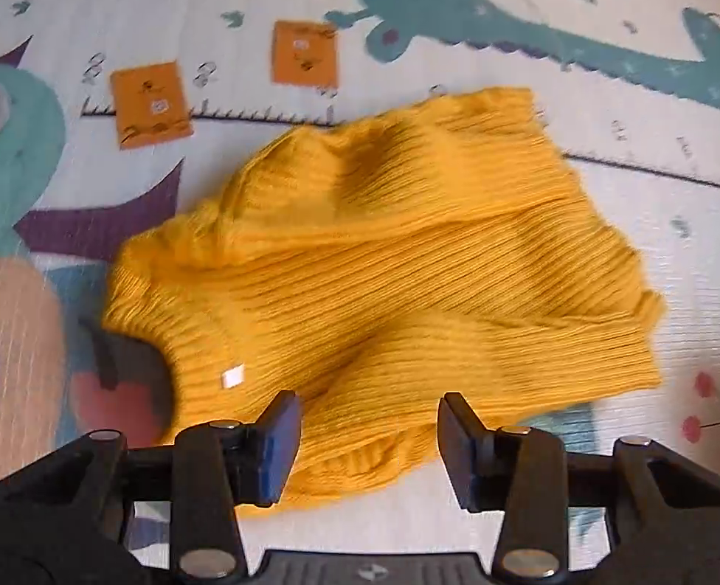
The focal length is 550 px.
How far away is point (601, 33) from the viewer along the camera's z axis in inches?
23.04

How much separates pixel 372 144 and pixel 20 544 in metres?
0.369

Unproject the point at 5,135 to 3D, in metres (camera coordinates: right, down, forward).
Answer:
(-0.287, -0.124, 0.364)

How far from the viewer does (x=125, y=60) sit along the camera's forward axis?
41.4 cm

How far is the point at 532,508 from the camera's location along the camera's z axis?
70 millimetres

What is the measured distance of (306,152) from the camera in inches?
14.27

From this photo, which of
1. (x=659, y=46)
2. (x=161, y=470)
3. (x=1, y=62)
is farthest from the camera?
(x=659, y=46)

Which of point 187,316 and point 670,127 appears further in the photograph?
point 670,127

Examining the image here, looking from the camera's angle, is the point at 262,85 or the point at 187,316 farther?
the point at 262,85

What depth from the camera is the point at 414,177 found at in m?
0.359

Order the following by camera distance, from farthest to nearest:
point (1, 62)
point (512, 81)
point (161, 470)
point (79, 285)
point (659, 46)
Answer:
point (659, 46)
point (512, 81)
point (1, 62)
point (79, 285)
point (161, 470)

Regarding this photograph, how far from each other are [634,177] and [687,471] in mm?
493

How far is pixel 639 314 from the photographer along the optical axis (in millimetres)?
396

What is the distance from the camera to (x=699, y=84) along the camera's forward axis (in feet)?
1.983

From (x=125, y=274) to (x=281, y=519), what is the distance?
0.172m

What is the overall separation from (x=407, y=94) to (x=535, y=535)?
1.472ft

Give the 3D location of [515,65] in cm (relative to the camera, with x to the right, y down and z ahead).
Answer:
(15.9, -23.2, 51.3)

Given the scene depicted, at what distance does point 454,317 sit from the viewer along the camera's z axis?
1.144 feet

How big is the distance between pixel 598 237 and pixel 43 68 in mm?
496

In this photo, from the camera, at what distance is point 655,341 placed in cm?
41.9

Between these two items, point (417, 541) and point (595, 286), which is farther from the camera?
point (595, 286)

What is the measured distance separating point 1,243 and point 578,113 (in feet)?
1.744

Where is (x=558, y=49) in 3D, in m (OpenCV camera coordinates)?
(0.223, -0.271, 0.546)
